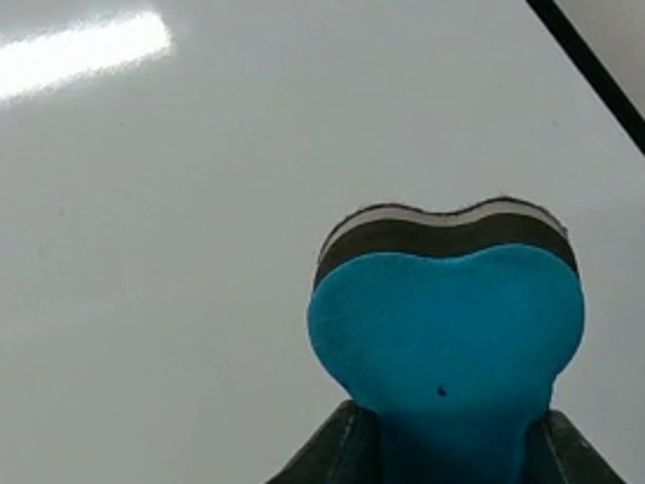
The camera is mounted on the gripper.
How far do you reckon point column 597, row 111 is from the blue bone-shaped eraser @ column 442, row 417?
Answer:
about 0.134 m
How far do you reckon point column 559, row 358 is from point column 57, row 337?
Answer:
about 0.182 m
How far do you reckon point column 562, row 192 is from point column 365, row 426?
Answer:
about 0.133 m
